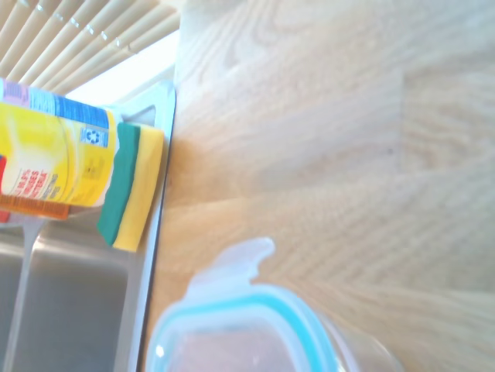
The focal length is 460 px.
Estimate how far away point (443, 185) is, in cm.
20.6
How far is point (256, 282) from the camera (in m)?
0.293
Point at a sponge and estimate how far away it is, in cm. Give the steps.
Location: (138, 156)
Endpoints: (117, 248), (143, 125)
Size in pixels = √((143 - 117)² + (248 - 125)²) = 126 px
Real size ≈ 10.7 cm
Distance from the camera = focal length · real size / size in pixels = 460 · 10.7 / 126 = 39.1 cm
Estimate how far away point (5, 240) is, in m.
1.002
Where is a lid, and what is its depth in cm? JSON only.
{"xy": [233, 325], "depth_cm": 18.8}
